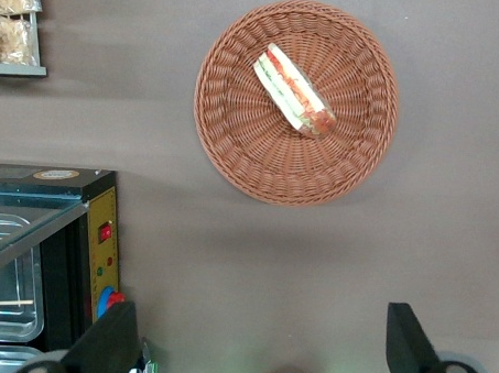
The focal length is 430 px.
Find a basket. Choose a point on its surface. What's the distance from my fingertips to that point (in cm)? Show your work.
Where the fingertips would meet: pixel (265, 309), depth: about 16.3 cm
Basket: pixel (278, 166), depth: about 67.4 cm
Ahead = object depth - fingertip depth = 67.4 - 16.3 = 51.1 cm
Right of the fingertips: about -1.8 cm
Down from the fingertips: about -6.2 cm
Distance = sqrt(ahead^2 + right^2 + down^2) = sqrt(51.1^2 + (-1.8)^2 + (-6.2)^2) = 51.5 cm
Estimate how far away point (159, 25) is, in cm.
64.1
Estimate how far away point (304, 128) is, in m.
0.548
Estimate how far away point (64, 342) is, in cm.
60.4
